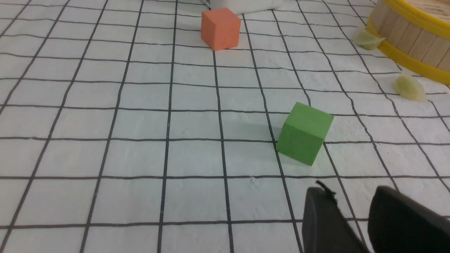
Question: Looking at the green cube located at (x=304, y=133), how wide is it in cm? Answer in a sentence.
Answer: I'd put it at 3.5 cm.

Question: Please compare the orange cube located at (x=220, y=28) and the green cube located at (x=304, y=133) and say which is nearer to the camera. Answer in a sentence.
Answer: The green cube is the nearer one.

